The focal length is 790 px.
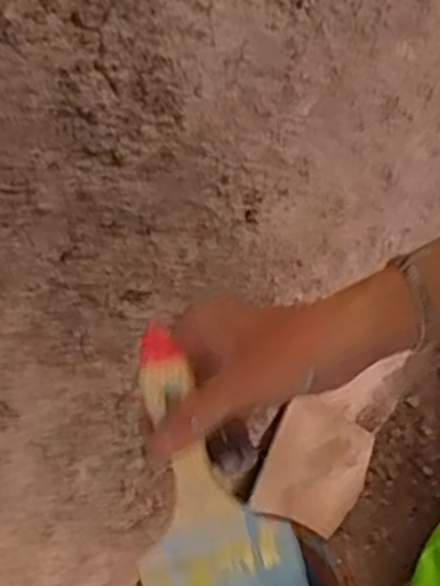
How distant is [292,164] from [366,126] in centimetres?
17.2

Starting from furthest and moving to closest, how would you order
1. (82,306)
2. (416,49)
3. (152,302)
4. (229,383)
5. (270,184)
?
(416,49) → (270,184) → (152,302) → (82,306) → (229,383)

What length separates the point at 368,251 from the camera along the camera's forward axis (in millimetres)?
1339

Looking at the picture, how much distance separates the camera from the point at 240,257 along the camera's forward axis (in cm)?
97.6

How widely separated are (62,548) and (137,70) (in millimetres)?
544

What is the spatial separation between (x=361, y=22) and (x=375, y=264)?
51.3cm

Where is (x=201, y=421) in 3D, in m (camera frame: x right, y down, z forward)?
(-0.010, 0.069, 0.427)

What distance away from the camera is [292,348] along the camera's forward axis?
43.1 cm

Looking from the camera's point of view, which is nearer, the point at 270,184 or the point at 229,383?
the point at 229,383

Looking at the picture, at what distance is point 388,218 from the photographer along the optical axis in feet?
4.369

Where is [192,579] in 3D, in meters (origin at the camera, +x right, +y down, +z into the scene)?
(-0.018, 0.165, 0.447)

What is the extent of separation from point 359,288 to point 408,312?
0.031 meters

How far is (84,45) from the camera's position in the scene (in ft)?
2.139

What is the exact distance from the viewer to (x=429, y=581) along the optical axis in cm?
119.2

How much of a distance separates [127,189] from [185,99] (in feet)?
0.306

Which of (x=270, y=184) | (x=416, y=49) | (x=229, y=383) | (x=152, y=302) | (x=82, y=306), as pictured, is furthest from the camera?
(x=416, y=49)

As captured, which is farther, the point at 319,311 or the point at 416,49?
the point at 416,49

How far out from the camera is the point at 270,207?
98.2 centimetres

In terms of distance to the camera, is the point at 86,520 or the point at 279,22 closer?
the point at 279,22

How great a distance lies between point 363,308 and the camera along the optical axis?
439 mm

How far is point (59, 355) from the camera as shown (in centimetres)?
78.5

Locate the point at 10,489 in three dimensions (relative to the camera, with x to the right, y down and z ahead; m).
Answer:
(-0.208, 0.197, 0.807)

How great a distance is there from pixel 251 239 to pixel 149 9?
348 millimetres
